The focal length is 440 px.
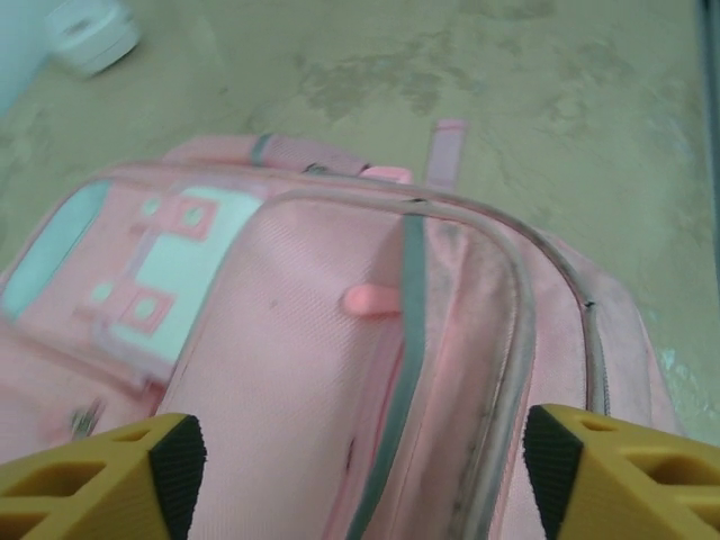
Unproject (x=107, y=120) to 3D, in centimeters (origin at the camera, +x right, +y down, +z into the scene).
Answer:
(-26.5, -15.6, 46.3)

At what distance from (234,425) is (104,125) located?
402 millimetres

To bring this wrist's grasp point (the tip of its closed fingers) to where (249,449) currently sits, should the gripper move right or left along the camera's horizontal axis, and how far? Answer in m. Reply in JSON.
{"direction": "left", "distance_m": 0.048}

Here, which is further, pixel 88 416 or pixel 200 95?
pixel 200 95

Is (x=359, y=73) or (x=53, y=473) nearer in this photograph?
(x=53, y=473)

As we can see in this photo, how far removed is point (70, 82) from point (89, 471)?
0.57 m

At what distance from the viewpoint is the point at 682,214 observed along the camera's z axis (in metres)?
0.33

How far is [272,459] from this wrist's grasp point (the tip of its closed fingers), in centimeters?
11.7

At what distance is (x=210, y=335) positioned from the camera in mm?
219

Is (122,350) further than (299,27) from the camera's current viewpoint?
No

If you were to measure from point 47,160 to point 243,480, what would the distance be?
42.1 cm

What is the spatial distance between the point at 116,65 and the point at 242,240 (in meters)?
0.42

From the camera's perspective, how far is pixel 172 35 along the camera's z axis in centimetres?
52.4

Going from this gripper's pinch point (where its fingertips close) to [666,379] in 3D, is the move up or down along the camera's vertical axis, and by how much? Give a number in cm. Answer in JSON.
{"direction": "down", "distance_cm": 3.8}

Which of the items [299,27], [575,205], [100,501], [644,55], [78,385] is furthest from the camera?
[299,27]

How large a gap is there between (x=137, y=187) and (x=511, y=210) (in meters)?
0.28

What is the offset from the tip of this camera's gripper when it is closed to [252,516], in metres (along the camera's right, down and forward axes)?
(-0.044, 0.071, 0.090)

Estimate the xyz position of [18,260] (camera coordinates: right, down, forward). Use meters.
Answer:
(-0.222, -0.004, 0.285)

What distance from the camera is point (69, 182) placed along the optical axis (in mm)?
425

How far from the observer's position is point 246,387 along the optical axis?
0.676 feet

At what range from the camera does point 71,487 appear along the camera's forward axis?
0.07 metres

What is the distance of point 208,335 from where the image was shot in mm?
219

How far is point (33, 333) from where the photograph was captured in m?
0.25

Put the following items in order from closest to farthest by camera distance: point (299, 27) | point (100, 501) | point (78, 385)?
point (100, 501), point (78, 385), point (299, 27)

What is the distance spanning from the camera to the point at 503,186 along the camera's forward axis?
36.4cm

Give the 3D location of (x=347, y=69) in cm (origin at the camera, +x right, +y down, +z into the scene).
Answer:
(-0.9, -20.8, 45.8)

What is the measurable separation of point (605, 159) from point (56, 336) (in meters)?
0.42
